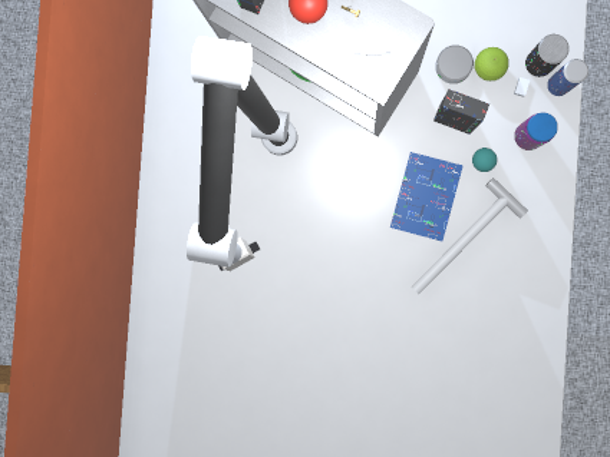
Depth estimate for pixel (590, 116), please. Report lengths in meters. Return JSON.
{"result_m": 2.46}
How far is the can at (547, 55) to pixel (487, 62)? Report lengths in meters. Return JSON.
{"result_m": 0.13}
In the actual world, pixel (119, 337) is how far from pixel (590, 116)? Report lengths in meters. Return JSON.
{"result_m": 1.87}
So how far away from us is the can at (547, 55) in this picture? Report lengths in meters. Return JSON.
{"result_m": 1.43}
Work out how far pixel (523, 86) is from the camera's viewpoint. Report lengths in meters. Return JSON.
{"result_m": 1.54}
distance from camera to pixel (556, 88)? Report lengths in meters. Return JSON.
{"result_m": 1.50}
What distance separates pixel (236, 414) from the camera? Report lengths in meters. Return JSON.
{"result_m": 1.59}
